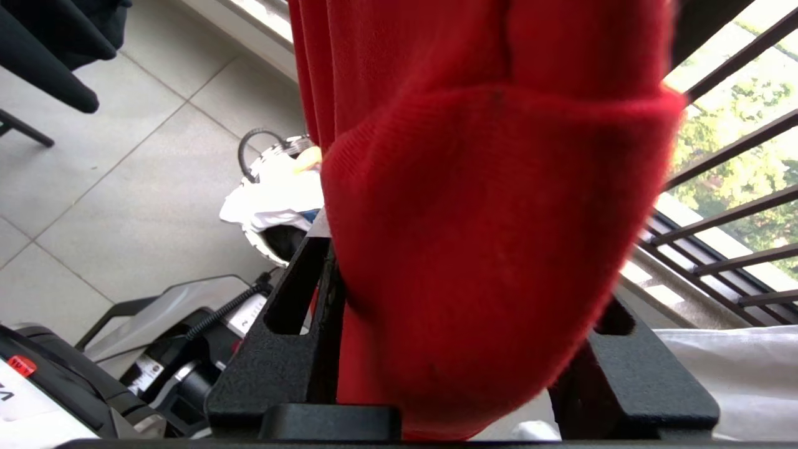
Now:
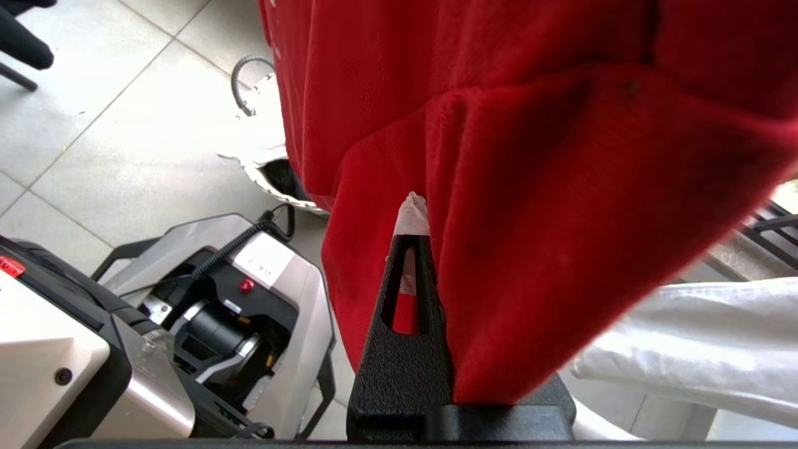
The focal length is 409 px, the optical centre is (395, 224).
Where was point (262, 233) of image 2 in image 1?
[258, 296]
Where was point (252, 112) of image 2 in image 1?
[256, 179]
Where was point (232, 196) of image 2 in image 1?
[232, 254]
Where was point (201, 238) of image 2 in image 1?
[198, 299]
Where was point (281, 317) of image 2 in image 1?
hidden
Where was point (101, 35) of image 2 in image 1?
[120, 97]
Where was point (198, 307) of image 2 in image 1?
[190, 367]
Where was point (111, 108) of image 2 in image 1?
[121, 164]
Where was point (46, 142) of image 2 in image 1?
[56, 196]
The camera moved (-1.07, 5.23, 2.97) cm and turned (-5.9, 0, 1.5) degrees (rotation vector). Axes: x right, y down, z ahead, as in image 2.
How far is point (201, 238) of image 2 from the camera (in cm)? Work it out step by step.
Match in image 1: (198, 299)
Lens distortion: small
With the camera's turn undone = (198, 299) rotated by (5.9, 0, -1.5) degrees = (202, 261)
Shift in y = 261 − 238 = 23 px
Pixels from centre = 261 − 224 = 37 px
Depth = (focal length × move down − pixels from centre × move ahead) / shift = (409 × 5.23 − 37 × 2.97) / 23 = (2139.07 − 109.89) / 23 = 2029.18 / 23 = 88.2 cm
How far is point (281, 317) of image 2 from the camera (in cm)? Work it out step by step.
Match in image 1: hidden, so can't triangulate
Estimated depth ≈ 88.0 cm
